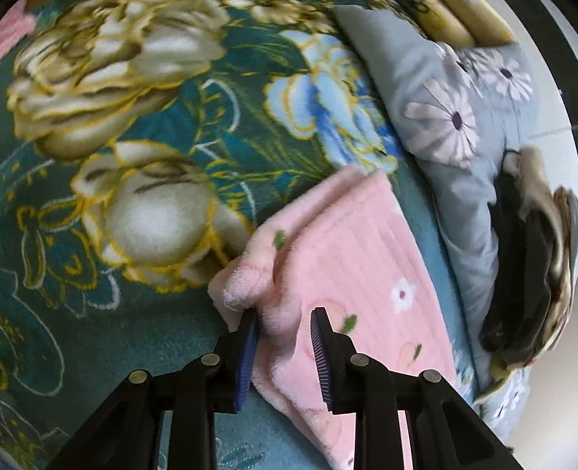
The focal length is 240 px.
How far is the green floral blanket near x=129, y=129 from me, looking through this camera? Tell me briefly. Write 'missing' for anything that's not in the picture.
Close to 11.2 cm.
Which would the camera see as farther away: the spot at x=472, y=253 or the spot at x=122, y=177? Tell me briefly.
The spot at x=472, y=253.
